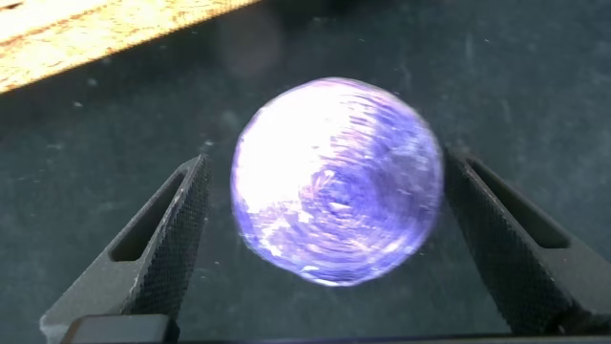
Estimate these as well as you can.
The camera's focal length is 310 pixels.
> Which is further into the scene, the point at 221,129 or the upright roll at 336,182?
the point at 221,129
